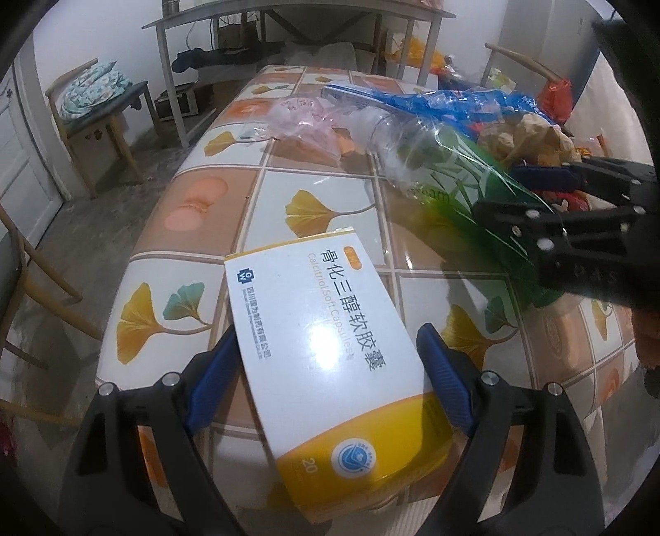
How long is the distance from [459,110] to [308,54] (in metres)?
1.266

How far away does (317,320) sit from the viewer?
3.92 inches

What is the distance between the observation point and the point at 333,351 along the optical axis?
0.093 meters

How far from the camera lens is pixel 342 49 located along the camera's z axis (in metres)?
1.021

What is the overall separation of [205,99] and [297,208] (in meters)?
1.722

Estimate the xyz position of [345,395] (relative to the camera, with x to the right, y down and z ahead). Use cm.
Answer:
(0.6, 4.9, 8.4)

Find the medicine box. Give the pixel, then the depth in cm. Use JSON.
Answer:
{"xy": [330, 329], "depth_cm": 9.8}

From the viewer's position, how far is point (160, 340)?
0.110m

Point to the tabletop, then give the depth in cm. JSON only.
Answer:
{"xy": [330, 198], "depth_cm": 18.7}

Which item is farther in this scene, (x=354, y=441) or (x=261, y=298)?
(x=261, y=298)

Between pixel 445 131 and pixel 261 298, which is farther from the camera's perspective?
pixel 445 131

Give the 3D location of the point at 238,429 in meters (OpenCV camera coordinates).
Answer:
(-0.042, 0.077, 0.093)

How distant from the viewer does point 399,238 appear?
0.171m

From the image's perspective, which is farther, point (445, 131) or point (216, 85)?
point (216, 85)

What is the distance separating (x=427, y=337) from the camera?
0.322ft

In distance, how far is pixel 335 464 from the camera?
0.068m

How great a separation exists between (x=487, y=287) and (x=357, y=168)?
0.486 ft

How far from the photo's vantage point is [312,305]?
0.103m

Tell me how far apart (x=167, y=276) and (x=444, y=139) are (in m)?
0.200
